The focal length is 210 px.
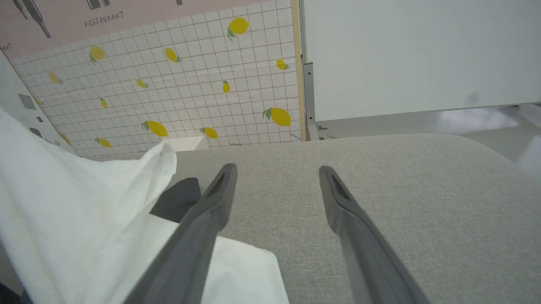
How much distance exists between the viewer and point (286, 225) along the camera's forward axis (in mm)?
243

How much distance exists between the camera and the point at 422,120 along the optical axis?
104.5 cm

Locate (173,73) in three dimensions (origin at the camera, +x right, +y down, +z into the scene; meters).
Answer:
(-0.391, -0.315, 0.849)

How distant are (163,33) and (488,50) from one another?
4.356 ft

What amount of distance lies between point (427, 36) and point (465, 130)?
51.3 centimetres

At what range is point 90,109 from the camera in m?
0.987

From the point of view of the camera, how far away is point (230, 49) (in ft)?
2.544

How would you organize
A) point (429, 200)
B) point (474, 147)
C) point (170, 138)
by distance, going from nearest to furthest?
1. point (429, 200)
2. point (474, 147)
3. point (170, 138)

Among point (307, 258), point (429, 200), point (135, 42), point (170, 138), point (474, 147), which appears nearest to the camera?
point (307, 258)

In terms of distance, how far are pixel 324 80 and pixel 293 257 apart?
92.1 centimetres

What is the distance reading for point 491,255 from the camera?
7.38 inches

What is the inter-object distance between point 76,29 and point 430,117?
63.98 inches

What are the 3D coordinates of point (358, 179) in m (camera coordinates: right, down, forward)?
(0.126, 0.041, 0.295)

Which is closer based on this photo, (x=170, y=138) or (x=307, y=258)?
(x=307, y=258)

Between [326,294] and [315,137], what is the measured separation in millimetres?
827

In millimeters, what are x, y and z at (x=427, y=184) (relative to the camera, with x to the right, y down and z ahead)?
(210, 45, 273)

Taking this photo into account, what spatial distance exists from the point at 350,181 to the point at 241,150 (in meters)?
0.218

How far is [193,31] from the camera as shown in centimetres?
75.5

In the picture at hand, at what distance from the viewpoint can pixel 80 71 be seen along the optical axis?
0.879m

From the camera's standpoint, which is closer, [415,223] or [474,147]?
[415,223]

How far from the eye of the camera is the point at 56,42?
2.674 feet

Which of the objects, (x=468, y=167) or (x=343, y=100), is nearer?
(x=468, y=167)

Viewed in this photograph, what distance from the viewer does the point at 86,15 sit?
753 mm
